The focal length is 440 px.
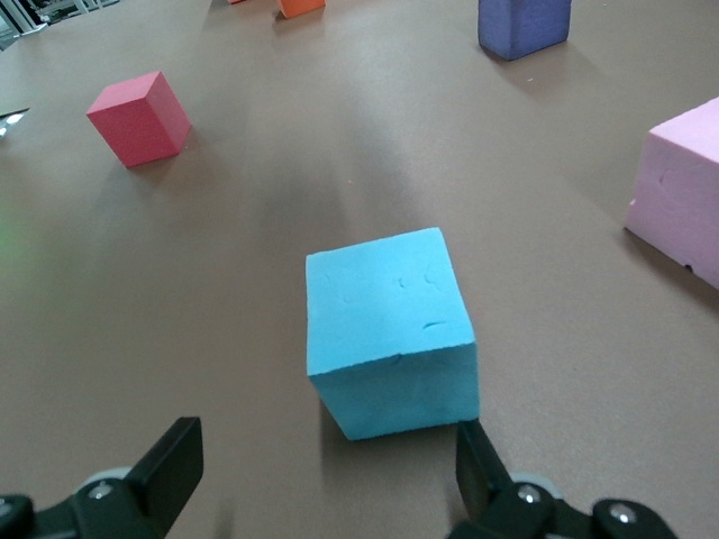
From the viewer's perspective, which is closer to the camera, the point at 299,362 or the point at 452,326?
the point at 452,326

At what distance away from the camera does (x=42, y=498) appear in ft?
0.688

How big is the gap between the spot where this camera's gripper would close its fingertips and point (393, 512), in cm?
4.3

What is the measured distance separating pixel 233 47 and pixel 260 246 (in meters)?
0.449

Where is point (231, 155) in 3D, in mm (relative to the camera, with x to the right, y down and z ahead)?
(-121, -107, 402)

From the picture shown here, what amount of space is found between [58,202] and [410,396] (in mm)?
417

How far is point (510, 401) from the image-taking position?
190mm

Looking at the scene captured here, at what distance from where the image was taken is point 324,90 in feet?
1.479

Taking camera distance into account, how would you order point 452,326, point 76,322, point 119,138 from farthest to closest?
point 119,138 → point 76,322 → point 452,326

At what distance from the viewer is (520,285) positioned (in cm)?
23.0

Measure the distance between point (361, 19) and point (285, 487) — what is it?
1.885 ft

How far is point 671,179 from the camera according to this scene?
197 millimetres

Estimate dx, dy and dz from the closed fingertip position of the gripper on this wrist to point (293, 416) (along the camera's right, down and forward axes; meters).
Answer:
(-0.022, 0.010, 0.045)

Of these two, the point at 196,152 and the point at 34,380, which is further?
the point at 196,152

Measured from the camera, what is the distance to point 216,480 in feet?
0.643

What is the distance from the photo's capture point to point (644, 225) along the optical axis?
0.740 feet

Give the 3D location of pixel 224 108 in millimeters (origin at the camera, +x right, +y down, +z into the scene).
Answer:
(-153, -180, 479)

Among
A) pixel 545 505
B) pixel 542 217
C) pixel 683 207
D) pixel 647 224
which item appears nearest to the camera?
pixel 545 505

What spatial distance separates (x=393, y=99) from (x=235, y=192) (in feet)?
0.557

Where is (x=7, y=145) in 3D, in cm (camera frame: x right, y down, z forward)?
(-46.1, -16.3, 55.9)

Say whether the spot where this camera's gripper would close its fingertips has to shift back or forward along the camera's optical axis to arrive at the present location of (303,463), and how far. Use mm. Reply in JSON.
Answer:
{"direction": "forward", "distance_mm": 29}

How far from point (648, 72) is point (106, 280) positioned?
1.457ft

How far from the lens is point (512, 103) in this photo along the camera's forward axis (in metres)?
0.351

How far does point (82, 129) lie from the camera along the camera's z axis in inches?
21.09

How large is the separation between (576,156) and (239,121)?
322mm

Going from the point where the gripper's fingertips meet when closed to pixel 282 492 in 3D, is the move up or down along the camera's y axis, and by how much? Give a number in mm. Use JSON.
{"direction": "down", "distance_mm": 35}
